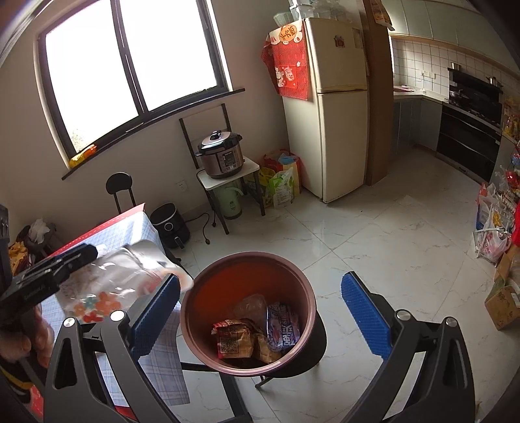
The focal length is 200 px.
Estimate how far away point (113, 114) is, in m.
1.082
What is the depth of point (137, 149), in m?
1.213
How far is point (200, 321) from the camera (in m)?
0.378
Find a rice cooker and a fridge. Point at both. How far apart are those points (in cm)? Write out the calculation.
Rice cooker: at (221, 156), depth: about 116.7 cm
Fridge: at (327, 127), depth: about 112.9 cm
Gap in the image plane: about 69.7 cm
Depth gap = 116.7 - 112.9 = 3.8 cm
Total distance = sqrt(gap in the image plane^2 + depth gap^2) = sqrt(69.7^2 + 3.8^2) = 69.8 cm
